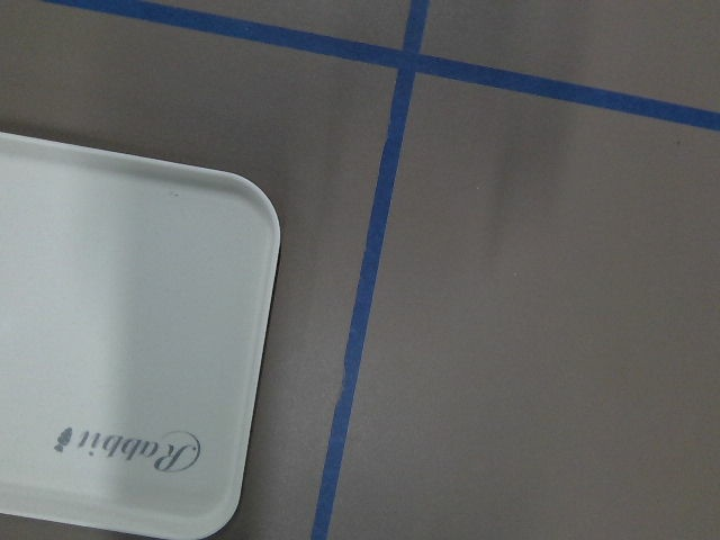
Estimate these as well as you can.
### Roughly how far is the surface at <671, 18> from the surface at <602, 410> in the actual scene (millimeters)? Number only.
235

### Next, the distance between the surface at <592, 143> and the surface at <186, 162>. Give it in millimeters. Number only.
237

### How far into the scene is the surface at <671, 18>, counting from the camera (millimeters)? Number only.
295

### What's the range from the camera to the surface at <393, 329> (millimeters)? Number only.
316

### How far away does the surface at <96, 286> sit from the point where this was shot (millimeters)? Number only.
308

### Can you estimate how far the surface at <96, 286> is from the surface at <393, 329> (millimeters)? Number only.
179

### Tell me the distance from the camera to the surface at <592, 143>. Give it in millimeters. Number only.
303

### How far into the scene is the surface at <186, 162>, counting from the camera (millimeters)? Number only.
301

